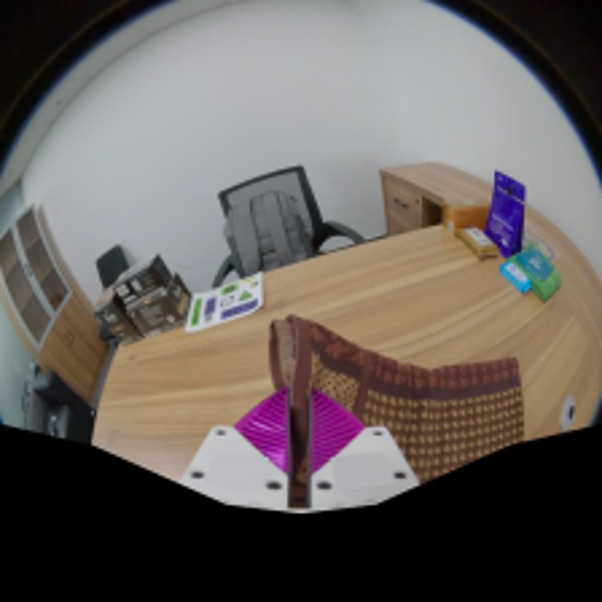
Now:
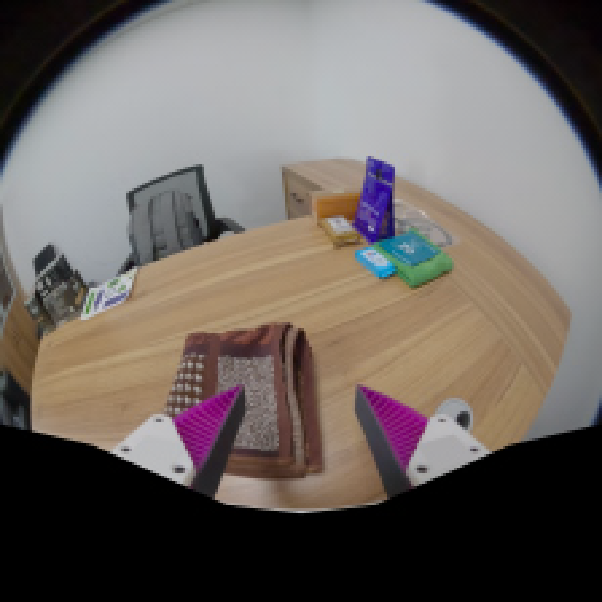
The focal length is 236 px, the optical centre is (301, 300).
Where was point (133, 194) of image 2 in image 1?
[225, 195]
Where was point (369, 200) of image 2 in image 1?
[501, 214]
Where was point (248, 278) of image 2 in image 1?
[413, 289]
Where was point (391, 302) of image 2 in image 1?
[533, 315]
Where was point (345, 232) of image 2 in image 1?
[487, 245]
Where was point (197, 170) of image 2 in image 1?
[298, 171]
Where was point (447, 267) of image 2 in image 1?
[559, 282]
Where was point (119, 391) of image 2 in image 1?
hidden
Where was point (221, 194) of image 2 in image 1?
[314, 198]
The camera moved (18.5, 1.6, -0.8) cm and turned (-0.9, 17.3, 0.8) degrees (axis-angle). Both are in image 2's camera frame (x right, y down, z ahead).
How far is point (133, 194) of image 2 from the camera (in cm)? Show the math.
Same point in image 1: (225, 195)
Lens distortion: too large to triangulate
Depth by eye ~ 81.5 cm
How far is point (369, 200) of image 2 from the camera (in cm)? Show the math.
Same point in image 1: (501, 214)
Lens distortion: too large to triangulate
Depth by eye ~ 50.5 cm
